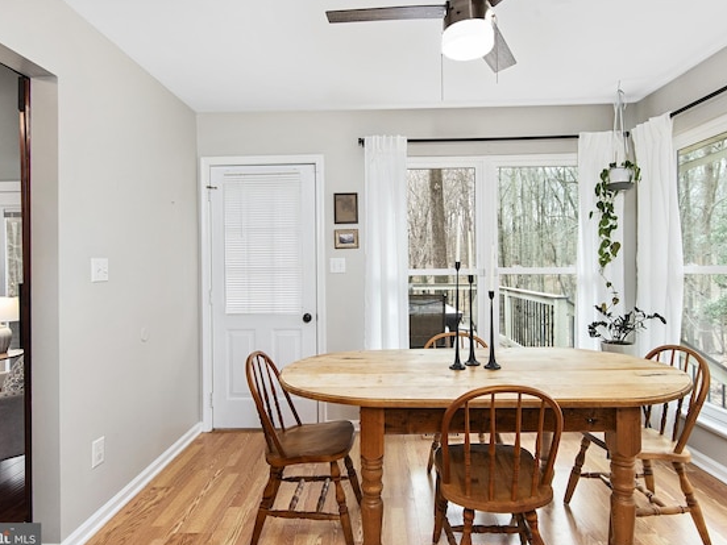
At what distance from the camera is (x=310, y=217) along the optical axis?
3414 millimetres

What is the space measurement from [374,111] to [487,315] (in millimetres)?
1845

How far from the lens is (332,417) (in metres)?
3.43

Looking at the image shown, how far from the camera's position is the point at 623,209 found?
10.6 feet

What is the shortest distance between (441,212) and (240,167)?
1.64 metres

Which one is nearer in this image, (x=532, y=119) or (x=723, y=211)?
(x=723, y=211)

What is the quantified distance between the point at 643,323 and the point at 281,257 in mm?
2698

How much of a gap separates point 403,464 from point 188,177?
2592 mm

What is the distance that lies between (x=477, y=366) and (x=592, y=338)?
5.15ft

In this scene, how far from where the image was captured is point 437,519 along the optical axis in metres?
1.94

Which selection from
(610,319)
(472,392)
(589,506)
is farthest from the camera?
(610,319)

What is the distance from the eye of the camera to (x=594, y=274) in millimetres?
3218

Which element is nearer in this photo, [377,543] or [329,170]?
[377,543]

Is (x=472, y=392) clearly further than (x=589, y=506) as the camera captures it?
No

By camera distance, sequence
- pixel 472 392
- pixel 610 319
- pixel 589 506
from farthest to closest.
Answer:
1. pixel 610 319
2. pixel 589 506
3. pixel 472 392

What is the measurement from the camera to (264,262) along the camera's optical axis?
3457 mm

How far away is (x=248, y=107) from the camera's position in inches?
132

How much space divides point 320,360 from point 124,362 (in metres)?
1.12

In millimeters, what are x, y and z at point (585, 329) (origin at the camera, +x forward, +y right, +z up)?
(3238, 1674, -432)

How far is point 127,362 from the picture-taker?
97.6 inches

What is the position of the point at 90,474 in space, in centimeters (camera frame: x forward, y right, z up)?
(216, -135, -100)

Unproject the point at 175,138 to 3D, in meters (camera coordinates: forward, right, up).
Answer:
(3.13, -1.34, 0.96)

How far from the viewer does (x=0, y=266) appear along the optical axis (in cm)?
321
